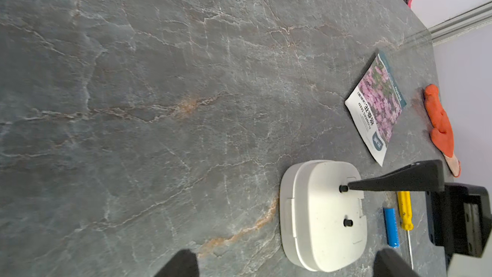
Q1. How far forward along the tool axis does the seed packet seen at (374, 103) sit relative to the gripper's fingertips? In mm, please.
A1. 293

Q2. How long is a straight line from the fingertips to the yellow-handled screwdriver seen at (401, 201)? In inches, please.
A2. 14.0

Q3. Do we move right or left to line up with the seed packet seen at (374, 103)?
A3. right

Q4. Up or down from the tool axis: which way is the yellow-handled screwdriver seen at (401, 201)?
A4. down

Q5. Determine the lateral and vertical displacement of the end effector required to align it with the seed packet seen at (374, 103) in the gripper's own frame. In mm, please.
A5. 142 right, 65 down

